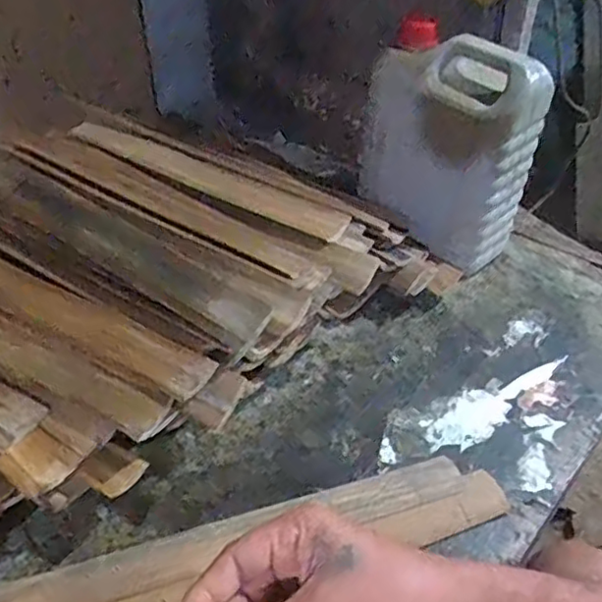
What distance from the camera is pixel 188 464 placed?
549 mm

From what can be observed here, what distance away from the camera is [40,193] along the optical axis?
2.008 feet

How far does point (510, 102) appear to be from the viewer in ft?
1.924

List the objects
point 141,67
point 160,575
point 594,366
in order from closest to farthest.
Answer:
point 160,575, point 594,366, point 141,67

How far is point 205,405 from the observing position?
48.5cm

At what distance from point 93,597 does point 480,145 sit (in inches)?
19.79

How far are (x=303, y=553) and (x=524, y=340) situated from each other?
0.409 m

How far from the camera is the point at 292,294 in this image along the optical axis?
51.0cm

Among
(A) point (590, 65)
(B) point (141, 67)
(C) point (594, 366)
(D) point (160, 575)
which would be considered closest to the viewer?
(D) point (160, 575)

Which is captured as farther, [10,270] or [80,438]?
[10,270]

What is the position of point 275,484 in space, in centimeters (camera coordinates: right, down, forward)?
(-2.0, 14.8, 52.8)

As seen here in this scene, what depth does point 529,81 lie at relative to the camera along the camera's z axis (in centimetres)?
59.7

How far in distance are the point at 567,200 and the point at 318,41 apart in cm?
55.1

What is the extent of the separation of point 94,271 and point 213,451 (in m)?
0.179

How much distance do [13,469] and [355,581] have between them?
10.42 inches

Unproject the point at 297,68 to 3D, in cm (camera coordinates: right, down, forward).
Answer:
(-0.5, -31.2, 88.7)

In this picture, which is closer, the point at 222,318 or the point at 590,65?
the point at 222,318

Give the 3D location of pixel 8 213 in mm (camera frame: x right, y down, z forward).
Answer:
(-263, -79, 611)

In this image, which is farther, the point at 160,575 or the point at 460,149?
the point at 460,149

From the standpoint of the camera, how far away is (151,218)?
0.578 m

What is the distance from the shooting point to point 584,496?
1.003 meters

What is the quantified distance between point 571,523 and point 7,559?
843mm

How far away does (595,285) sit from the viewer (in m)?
0.721
